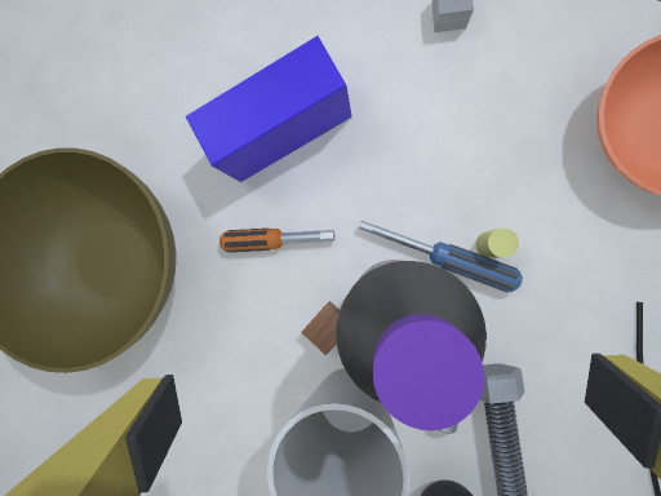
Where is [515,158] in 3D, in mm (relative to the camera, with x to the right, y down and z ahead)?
(135, -65, 297)

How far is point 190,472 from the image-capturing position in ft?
1.045

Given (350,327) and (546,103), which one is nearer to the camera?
(350,327)

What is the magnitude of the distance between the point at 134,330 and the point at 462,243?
0.249 m

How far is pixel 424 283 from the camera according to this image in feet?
0.504

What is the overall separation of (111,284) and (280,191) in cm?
15.5

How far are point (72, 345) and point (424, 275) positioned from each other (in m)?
0.272

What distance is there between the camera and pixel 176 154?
0.326 m

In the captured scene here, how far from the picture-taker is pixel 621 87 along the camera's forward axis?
280 millimetres

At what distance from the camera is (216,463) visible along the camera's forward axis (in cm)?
31.6

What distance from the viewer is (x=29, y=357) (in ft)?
0.914

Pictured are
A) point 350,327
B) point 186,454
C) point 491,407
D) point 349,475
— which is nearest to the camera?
point 350,327

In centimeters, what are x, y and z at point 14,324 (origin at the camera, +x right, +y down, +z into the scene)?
(-22.8, 5.5, 29.4)

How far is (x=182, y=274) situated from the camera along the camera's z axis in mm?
323

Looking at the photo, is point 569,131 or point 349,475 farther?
point 569,131

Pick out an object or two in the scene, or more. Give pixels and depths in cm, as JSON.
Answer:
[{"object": "cup", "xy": [338, 446], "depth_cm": 28.2}, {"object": "screwdriver", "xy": [458, 260], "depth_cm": 28.3}, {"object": "bolt", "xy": [504, 426], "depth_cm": 27.1}, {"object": "bottle", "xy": [420, 348], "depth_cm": 11.2}, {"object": "block", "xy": [323, 328], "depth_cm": 29.3}, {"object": "cylinder", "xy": [497, 243], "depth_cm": 26.6}]

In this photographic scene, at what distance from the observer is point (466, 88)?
303 millimetres

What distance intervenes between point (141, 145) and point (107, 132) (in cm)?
3.1
